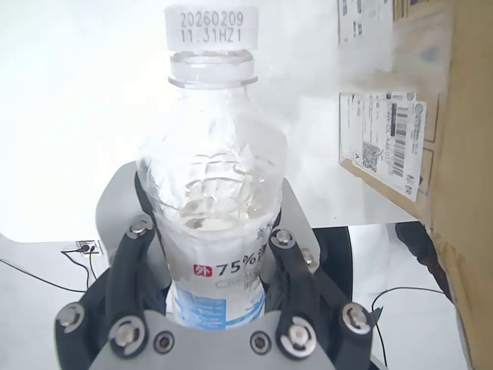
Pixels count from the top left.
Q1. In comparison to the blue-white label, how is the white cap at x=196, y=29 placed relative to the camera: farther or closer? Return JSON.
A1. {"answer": "closer"}

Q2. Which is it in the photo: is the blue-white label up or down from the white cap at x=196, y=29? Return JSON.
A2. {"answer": "down"}

